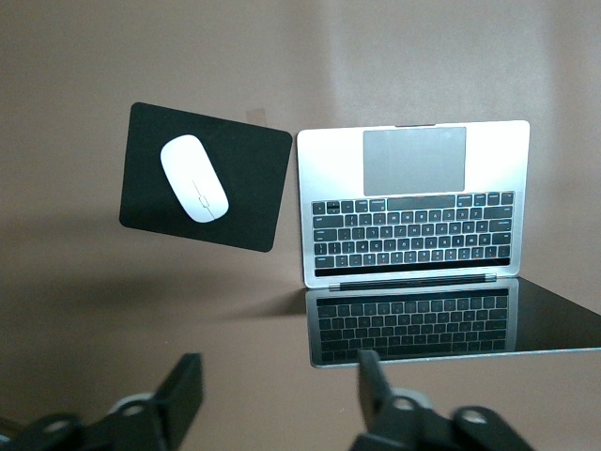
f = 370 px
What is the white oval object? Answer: It is a computer mouse.
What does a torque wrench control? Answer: How tightly a bolt is turned
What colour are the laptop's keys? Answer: Black
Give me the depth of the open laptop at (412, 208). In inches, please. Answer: 19.1
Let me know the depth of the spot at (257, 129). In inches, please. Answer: 18.2
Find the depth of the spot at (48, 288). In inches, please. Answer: 19.4
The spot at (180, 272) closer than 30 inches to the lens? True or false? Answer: True
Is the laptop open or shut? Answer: Open
